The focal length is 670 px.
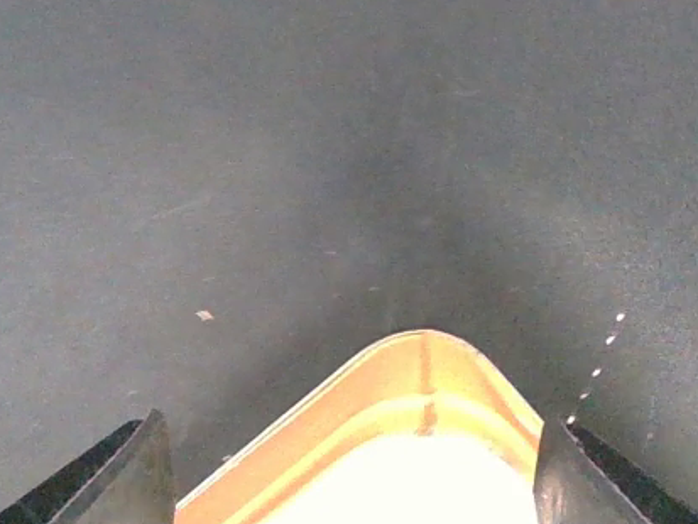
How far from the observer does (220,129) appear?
0.156m

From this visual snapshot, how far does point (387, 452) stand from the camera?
0.160 m

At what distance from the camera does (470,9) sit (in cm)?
14.6

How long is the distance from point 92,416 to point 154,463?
0.298 feet

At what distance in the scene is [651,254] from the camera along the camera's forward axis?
149mm

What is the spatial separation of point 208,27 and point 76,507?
0.117m

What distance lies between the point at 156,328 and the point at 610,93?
4.73 inches

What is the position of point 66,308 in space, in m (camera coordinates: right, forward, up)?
(-0.071, 0.167, -0.012)

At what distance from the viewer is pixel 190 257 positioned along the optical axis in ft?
0.529

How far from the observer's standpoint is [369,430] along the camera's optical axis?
0.160m

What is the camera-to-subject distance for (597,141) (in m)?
0.147

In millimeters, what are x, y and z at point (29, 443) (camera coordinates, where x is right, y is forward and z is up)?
(-83, 173, -47)

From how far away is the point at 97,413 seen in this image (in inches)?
6.69

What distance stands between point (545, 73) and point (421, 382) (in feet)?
0.249

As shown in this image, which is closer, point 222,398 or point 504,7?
point 504,7

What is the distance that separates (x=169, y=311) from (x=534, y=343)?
0.088m

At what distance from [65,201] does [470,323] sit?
0.103m

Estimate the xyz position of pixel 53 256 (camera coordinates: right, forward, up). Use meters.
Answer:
(-0.074, 0.165, 0.002)

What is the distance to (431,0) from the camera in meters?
0.147
